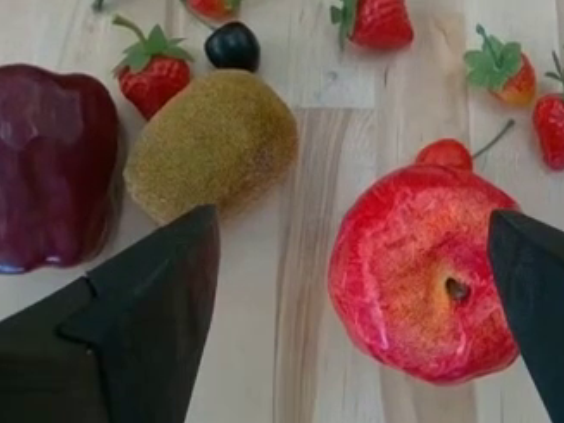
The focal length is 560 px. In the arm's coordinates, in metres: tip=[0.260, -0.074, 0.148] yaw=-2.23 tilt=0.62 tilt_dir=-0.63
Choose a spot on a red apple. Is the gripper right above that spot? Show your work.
Red apple: at (423, 270)
Spot straight below the gripper: (339, 257)
Error right in the picture: about 0.026 m
Error up in the picture: about -0.005 m
Picture right, in the arm's axes = (cos(yaw), sin(yaw)) = (cos(-2.23), sin(-2.23)) = (-0.612, -0.790)
Picture up, in the arm's axes = (-sin(yaw), cos(yaw)) = (0.790, -0.612)
Move = error right * picture right + error up * picture up = 0.026 * (-0.612, -0.790) + (-0.005) * (0.790, -0.612) = (-0.020, -0.017) m
Goal = tip + move = (0.260, -0.074) + (-0.020, -0.017) = (0.240, -0.091) m
Distance to move = sqrt((-0.020)^2 + (-0.017)^2) = 0.026 m
Lined up (within 0.02 m)? 0.026 >= 0.02, so no
